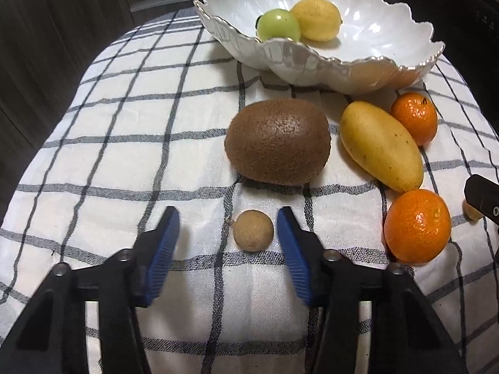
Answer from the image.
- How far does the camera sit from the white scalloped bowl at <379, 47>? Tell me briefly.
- The camera is separated from the white scalloped bowl at <379, 47> by 23.4 cm.
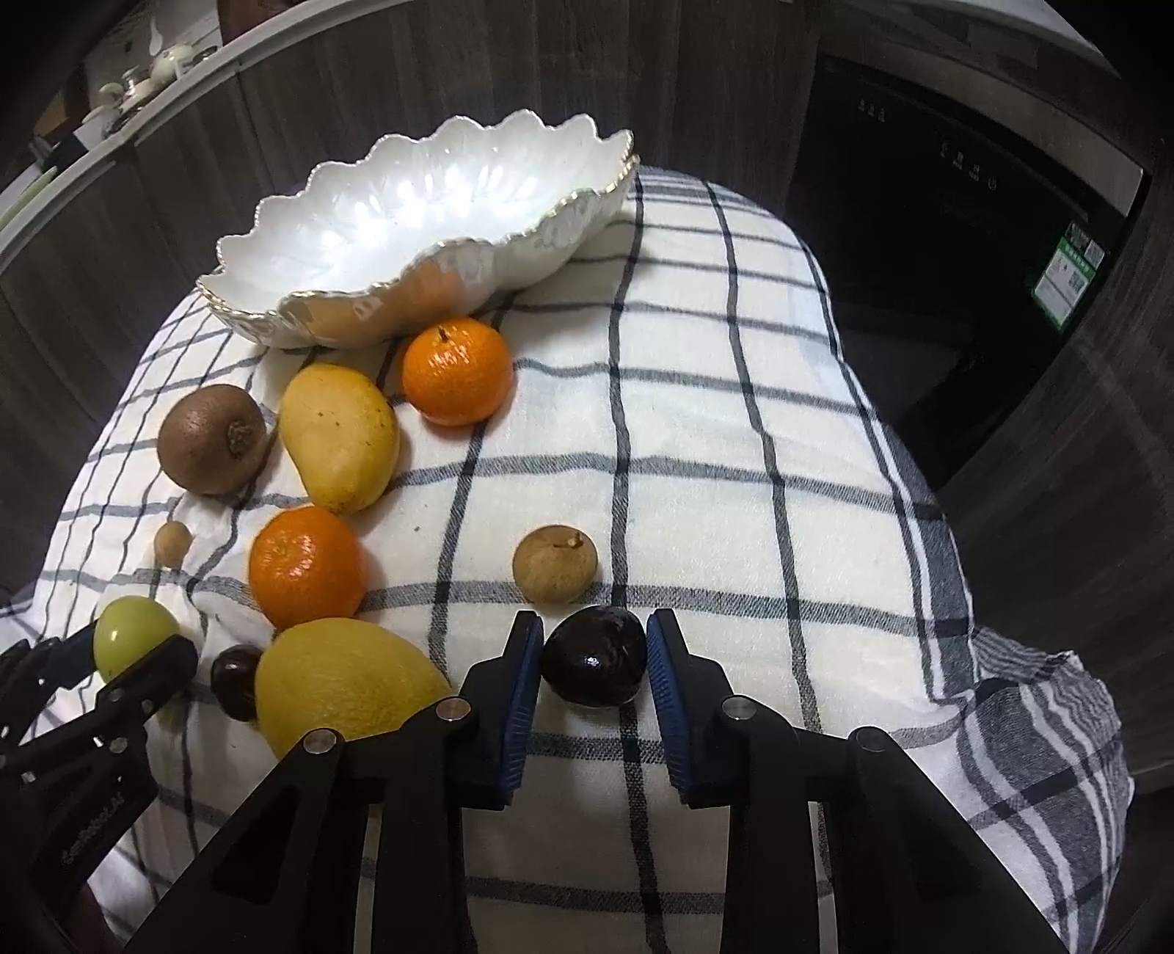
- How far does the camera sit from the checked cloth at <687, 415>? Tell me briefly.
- The camera is separated from the checked cloth at <687, 415> by 19.0 cm.
